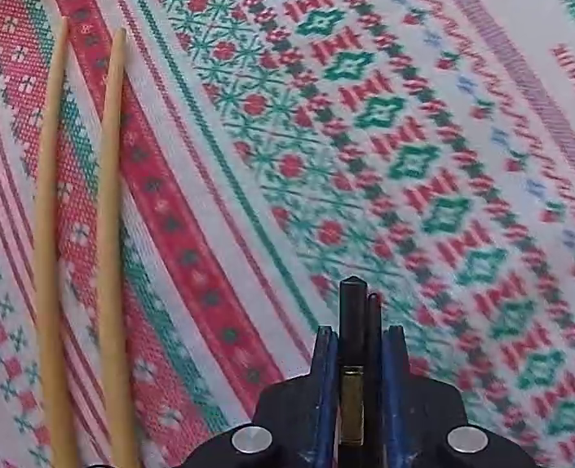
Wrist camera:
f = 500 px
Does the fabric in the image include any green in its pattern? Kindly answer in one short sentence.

Yes, the fabric's pattern includes green.

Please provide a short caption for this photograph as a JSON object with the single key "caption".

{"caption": "A robotic gripper above a patterned cloth with two slender sticks lying on the left"}

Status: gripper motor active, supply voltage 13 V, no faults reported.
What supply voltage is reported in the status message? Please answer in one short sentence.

The reported supply voltage is 13 V.

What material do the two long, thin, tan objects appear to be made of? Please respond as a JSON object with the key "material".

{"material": "wood or bamboo"}

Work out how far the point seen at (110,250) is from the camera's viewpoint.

Estimated at 5.3 inches.

